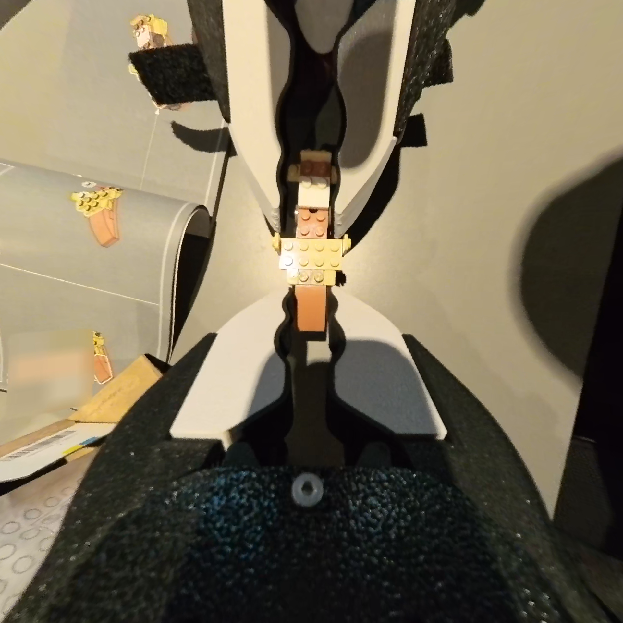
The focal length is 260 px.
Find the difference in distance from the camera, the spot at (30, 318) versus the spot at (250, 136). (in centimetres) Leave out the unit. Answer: 4.5
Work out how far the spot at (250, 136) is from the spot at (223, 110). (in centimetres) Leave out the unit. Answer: 1.5
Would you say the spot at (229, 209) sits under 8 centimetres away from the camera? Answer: no
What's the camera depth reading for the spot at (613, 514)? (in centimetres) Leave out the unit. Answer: 23.4
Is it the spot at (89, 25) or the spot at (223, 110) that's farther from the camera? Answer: spot at (89, 25)
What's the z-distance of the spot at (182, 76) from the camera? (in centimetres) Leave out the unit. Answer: 13.8
